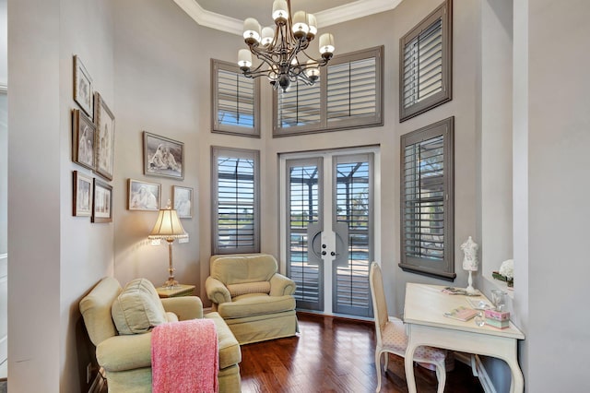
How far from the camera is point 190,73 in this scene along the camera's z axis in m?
4.28

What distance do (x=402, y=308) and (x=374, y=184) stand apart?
1.61 metres

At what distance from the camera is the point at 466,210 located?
296 centimetres

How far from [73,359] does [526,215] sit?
2.91 metres

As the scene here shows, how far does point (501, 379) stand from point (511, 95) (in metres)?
2.20

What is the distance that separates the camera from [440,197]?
10.7 ft

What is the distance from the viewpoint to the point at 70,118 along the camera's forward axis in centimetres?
201

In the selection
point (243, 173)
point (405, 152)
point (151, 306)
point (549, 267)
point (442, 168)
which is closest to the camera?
point (549, 267)

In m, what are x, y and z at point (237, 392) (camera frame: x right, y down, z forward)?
(-0.43, 1.47, 2.36)

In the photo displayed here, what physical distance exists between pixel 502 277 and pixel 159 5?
4510 millimetres

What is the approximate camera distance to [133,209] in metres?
3.43

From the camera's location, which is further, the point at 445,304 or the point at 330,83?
the point at 330,83

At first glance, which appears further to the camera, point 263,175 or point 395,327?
point 263,175

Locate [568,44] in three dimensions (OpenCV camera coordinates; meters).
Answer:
(1.50, -0.83, 1.72)

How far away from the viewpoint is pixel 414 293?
270 cm

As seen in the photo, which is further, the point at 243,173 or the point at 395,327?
the point at 243,173

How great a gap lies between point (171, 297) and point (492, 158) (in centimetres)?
338

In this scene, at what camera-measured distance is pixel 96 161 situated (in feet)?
8.13

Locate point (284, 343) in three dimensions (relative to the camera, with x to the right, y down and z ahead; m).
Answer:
(-0.12, 1.67, 3.57)

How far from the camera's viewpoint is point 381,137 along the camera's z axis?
4.15 m

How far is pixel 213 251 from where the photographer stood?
173 inches

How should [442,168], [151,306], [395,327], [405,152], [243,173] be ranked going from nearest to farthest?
[151,306] < [395,327] < [442,168] < [405,152] < [243,173]

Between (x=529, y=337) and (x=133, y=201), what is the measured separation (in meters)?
3.56
